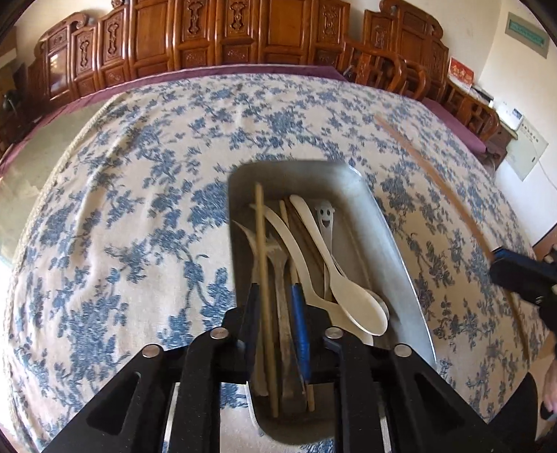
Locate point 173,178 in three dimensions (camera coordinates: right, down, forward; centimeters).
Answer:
(-12.7, -5.9, 24.7)

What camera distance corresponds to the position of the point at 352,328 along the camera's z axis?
5.74 inches

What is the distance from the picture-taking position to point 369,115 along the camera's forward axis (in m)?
0.417

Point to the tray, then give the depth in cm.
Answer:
(394,249), 15.5 cm

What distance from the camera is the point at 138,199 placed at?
0.223 m

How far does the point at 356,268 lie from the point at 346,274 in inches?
0.51

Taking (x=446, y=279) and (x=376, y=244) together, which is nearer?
(x=376, y=244)

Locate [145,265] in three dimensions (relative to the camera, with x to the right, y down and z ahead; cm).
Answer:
(-12.4, 3.5, 18.1)

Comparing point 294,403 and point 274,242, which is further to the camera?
point 274,242

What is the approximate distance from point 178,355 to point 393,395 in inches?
3.04

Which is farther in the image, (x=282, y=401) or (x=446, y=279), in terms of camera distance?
(x=446, y=279)

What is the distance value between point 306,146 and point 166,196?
20.0cm

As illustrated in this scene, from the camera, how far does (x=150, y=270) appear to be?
179 mm

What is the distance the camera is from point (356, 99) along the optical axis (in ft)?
1.527

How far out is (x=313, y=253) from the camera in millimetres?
202

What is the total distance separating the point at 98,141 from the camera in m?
0.293

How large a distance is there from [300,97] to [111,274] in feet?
1.489

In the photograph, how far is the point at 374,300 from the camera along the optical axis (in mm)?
157
